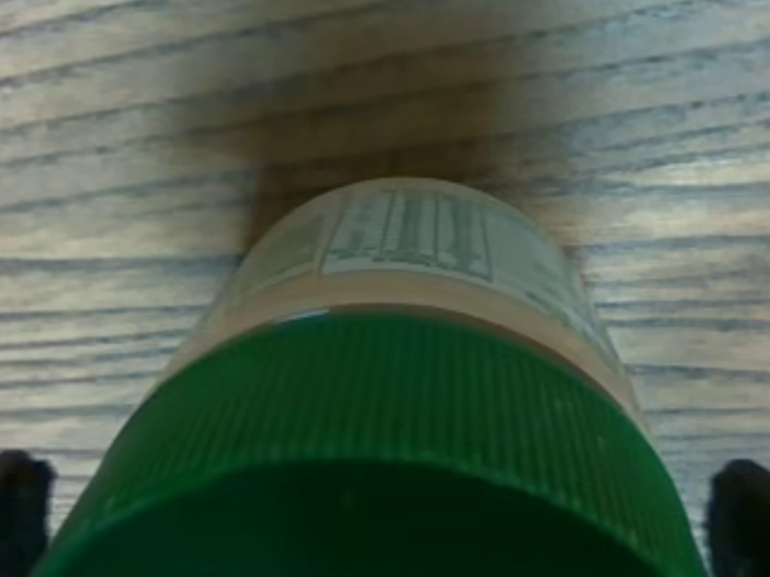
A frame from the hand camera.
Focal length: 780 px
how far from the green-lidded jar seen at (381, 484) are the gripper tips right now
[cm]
About 4.0 centimeters straight-line.
